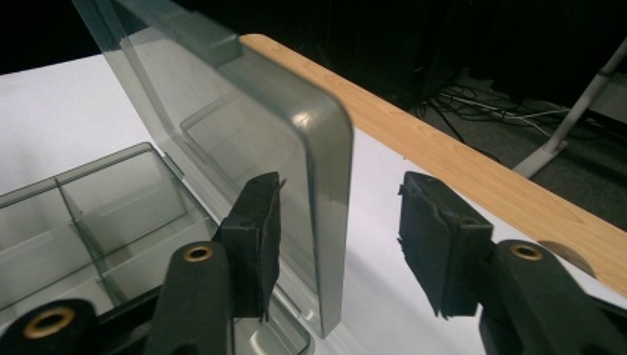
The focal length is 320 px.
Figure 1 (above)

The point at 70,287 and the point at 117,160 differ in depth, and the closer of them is the point at 70,287.
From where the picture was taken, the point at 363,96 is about 17 in away.
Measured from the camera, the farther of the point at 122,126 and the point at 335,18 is the point at 335,18.
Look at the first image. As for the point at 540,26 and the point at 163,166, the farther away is the point at 540,26.
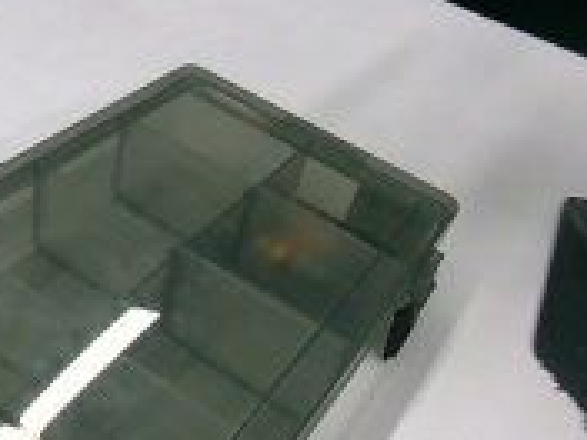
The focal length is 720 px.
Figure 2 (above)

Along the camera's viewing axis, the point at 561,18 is 30 in out.
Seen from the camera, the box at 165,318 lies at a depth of 10 in.
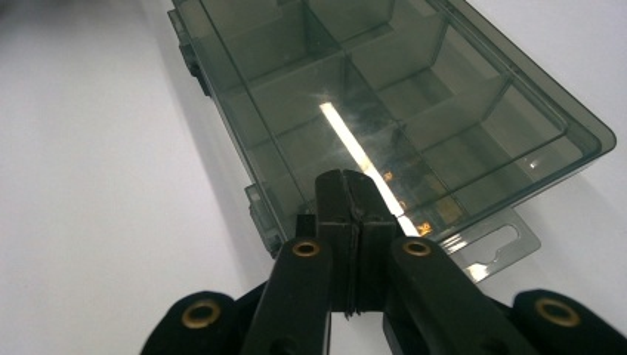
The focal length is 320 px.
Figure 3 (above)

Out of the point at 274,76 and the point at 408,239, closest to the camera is the point at 408,239.
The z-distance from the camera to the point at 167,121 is 8 in.
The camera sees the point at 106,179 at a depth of 7 in.
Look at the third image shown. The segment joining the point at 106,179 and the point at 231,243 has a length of 3 in.
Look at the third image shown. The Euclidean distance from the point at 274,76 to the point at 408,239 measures 6 in.
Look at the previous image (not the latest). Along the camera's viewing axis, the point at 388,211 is 12 in out.
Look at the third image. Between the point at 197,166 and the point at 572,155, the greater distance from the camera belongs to the point at 197,166.
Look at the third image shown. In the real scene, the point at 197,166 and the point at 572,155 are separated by 7 in, point to point.
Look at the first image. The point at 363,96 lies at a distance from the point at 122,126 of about 11 in.
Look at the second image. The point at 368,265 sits 10 in from the camera.
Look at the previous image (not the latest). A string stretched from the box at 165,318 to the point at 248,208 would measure 2 in.
